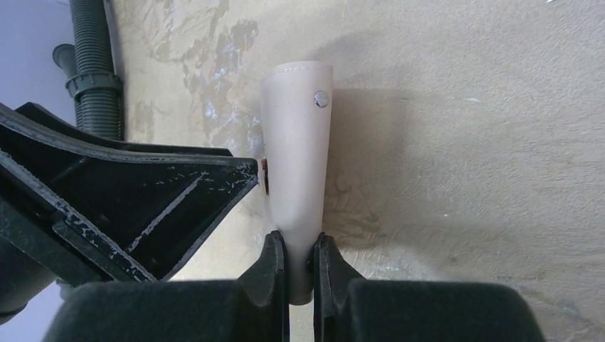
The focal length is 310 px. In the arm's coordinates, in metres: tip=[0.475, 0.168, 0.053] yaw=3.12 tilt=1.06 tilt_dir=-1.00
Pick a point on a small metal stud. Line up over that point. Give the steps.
Small metal stud: pixel (322, 99)
Spot straight below the gripper: (351, 221)
Gap right in the picture: about 0.019 m (as if seen from straight overhead; perspective puts the point's pixel left of the landing spot)
Gap up in the picture: about 0.058 m
Picture right, in the arm's axes = (cos(yaw), sin(yaw)) = (cos(3.12), sin(3.12)) = (-1.000, 0.022)
Picture up, in the arm's axes = (-sin(yaw), cos(yaw)) = (-0.022, -1.000)
Move = gap right * picture right + gap up * picture up = 0.019 * (-1.000, 0.022) + 0.058 * (-0.022, -1.000) = (-0.020, -0.058) m
Target = tip + move = (0.475, 0.168) + (-0.020, -0.058) = (0.455, 0.110) m
Distance to move = sqrt((-0.020)^2 + (-0.058)^2) = 0.061 m
Lined up to begin with (within 0.02 m)? 0.061 >= 0.02, so no
